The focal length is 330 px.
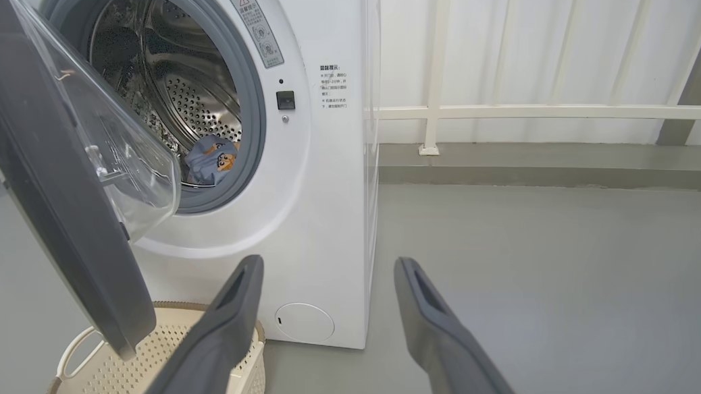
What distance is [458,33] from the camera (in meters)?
1.080

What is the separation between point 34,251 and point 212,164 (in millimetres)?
808

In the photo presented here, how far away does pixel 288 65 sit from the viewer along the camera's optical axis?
376 millimetres

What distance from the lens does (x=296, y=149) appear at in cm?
42.4

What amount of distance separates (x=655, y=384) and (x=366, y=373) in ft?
1.504

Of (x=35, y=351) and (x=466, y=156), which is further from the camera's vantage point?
(x=466, y=156)

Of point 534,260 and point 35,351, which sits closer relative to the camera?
point 35,351

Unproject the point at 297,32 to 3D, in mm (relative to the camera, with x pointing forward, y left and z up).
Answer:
(347, 55, 171)

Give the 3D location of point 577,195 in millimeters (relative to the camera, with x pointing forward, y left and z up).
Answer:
(1136, -737, 3)

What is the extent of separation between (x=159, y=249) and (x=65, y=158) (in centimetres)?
40.4

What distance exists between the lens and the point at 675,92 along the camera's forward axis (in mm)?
1105

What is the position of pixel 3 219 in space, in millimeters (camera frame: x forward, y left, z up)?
(1077, 1292, -81)

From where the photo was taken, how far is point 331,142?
0.399m

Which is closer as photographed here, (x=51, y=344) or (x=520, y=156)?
(x=51, y=344)

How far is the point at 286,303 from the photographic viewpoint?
1.759 ft

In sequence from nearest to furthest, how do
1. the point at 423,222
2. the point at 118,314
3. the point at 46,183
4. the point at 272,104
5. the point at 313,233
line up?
the point at 46,183, the point at 118,314, the point at 272,104, the point at 313,233, the point at 423,222

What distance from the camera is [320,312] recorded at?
1.757ft

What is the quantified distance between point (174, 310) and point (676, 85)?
153.5 cm

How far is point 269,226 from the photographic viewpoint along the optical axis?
47.7 cm

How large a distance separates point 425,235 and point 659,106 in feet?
2.906

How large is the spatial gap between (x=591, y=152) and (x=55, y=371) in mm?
1649

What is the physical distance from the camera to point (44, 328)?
0.636 meters

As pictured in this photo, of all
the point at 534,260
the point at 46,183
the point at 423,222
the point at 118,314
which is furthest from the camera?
the point at 423,222
